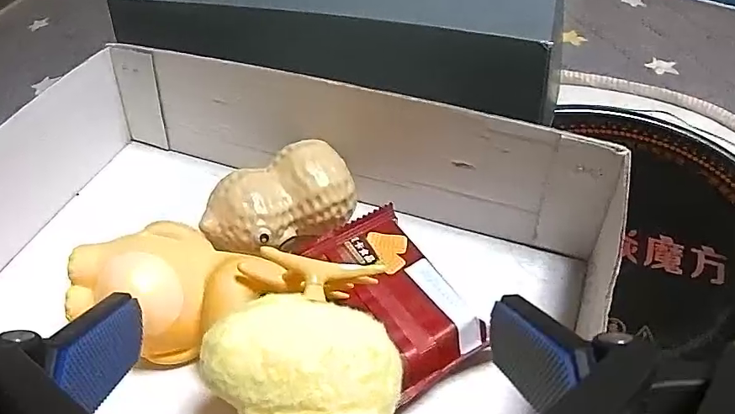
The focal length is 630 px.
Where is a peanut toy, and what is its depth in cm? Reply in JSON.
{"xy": [286, 192], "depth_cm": 26.8}
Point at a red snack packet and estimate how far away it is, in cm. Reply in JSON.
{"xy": [399, 293], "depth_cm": 22.9}
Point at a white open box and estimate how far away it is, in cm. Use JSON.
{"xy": [147, 108], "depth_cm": 34.1}
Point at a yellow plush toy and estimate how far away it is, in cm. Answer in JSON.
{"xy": [303, 381], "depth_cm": 16.9}
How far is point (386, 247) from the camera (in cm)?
24.9
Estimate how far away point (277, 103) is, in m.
0.30
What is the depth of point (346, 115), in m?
0.28
